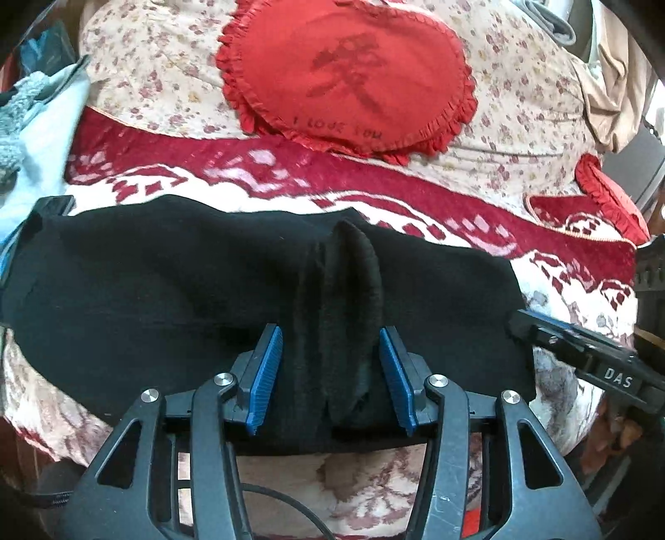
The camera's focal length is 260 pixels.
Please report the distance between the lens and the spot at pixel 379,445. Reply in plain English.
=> I'd estimate 9.9 centimetres.
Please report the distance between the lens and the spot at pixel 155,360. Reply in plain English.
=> I'd estimate 9.8 centimetres.
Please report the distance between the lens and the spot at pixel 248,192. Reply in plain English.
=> I'd estimate 20.0 centimetres.
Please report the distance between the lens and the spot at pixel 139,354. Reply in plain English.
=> I'd estimate 9.5 centimetres.
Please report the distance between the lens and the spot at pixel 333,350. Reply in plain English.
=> I'd estimate 11.6 centimetres.
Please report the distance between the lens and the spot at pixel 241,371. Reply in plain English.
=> I'd estimate 8.3 centimetres.
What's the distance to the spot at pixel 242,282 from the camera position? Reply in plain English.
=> Maybe 12.5 centimetres.
